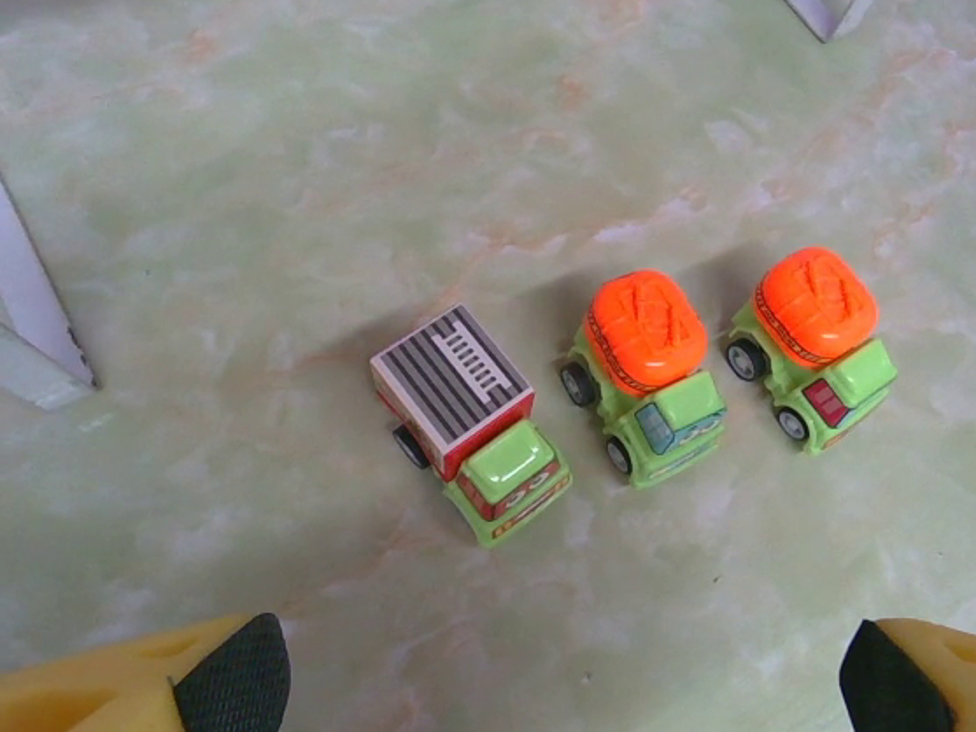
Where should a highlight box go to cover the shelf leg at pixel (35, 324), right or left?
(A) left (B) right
A
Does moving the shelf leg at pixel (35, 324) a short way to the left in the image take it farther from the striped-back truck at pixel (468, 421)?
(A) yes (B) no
A
